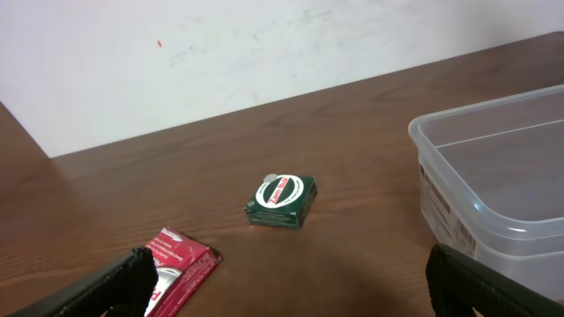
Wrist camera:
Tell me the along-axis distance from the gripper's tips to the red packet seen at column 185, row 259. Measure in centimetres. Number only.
12.9
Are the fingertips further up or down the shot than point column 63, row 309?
up
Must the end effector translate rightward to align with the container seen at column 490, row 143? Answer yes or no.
yes
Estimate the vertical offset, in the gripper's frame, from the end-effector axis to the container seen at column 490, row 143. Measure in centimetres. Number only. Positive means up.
-3.8
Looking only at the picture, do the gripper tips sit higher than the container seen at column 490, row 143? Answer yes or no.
no
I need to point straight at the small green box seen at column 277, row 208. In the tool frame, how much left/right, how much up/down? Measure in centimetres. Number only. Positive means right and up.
(-0.7, -11.1)
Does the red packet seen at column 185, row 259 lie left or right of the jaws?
left
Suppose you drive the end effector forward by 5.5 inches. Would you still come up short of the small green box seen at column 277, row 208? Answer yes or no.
yes
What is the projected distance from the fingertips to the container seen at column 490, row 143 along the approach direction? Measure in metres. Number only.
0.188
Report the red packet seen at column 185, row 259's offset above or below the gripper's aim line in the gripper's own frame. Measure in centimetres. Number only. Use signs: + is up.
-13.2
